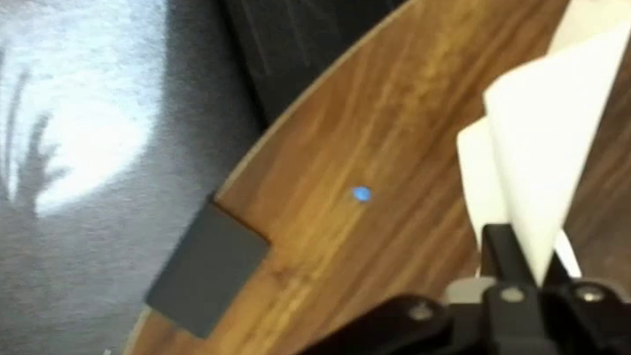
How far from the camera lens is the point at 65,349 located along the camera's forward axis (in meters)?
1.046

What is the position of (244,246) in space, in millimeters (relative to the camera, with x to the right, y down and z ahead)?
(-25, 24, 233)

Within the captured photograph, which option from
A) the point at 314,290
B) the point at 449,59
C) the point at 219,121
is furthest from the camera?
the point at 219,121

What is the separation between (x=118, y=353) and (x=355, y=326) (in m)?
0.995

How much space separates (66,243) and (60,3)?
33.4 centimetres

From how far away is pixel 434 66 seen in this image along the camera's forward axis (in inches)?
7.90

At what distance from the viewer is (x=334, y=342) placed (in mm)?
111

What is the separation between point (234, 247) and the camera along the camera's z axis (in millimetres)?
233

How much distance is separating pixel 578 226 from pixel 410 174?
0.191 ft

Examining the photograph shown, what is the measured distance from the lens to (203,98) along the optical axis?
100.2cm

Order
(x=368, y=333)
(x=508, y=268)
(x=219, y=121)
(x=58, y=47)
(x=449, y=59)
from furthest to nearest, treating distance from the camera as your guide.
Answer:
(x=219, y=121), (x=58, y=47), (x=449, y=59), (x=508, y=268), (x=368, y=333)

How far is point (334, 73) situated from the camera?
0.684 feet

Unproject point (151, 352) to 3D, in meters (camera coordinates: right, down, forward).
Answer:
(-0.062, 0.067, 0.256)

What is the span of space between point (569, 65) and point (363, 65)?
7.4 centimetres

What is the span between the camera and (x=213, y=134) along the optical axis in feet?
3.308

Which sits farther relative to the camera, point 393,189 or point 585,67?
point 393,189

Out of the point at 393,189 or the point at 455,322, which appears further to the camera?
the point at 393,189

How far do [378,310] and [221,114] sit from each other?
0.935 meters

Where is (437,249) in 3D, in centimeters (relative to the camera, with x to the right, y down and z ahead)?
(4.2, 2.5, 21.9)

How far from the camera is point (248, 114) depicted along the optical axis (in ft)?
3.751

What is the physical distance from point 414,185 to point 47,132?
2.753 ft

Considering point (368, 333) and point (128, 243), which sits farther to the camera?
point (128, 243)

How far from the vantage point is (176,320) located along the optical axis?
0.812 feet
